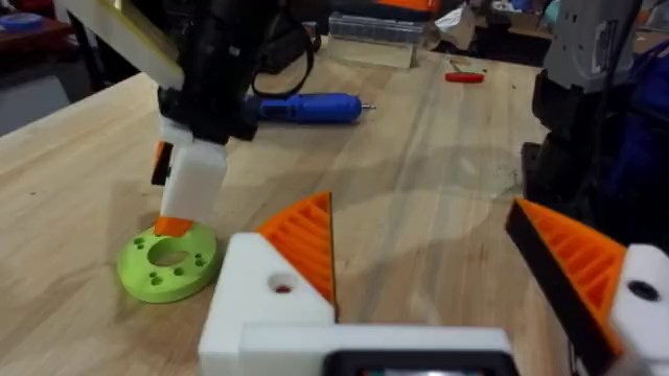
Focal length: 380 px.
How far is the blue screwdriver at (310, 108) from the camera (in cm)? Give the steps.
Actual size ≈ 4.2 cm
Endpoints: (310, 94), (310, 122)
Size in pixels = 122 − 94 = 28 px
Distance from the camera = focal length × actual size / size in pixels = 380 × 4.2 / 28 = 57.0 cm
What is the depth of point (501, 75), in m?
0.815
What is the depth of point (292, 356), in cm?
11.2
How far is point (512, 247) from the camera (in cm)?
40.6
